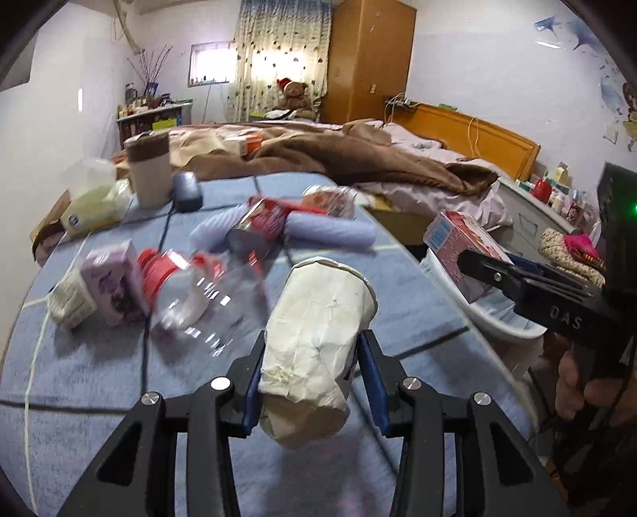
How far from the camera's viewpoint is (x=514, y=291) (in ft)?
0.343

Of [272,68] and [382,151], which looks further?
[272,68]

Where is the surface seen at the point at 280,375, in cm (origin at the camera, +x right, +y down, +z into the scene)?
(-1.3, 3.9, 8.9)

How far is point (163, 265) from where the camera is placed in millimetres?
174

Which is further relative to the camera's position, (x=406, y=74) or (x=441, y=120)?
(x=406, y=74)

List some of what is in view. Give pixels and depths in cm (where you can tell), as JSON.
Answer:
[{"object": "blue checked tablecloth", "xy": [100, 398]}, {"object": "crumpled off-white paper cup", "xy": [317, 342], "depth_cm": 10.2}, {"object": "purple drink carton", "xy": [114, 286], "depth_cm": 16.0}, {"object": "red can", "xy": [259, 231], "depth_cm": 25.0}, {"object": "red label", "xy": [159, 274], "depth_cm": 16.7}]

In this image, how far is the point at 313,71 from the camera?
77.54 inches

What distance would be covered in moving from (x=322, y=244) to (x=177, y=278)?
0.190m

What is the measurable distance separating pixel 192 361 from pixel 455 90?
2.099m

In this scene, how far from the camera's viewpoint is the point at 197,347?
0.184m

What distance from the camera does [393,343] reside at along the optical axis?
0.210 meters

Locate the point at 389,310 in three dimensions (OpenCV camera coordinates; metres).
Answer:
(0.075, 0.037, 0.240)

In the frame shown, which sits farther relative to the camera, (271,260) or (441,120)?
(441,120)

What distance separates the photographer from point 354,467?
0.411 ft

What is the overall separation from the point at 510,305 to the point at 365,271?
31.8 cm

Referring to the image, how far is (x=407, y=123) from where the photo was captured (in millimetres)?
1670

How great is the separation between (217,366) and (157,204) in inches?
13.39

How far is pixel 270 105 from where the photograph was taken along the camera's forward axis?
7.108ft
